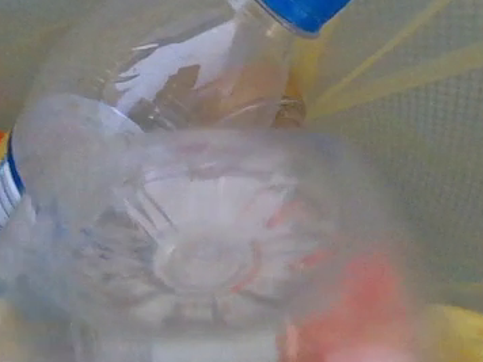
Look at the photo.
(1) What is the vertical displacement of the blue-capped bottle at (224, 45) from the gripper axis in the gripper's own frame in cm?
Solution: 3.6 up
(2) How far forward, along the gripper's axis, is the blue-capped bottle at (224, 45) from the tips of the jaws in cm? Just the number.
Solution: 4.9
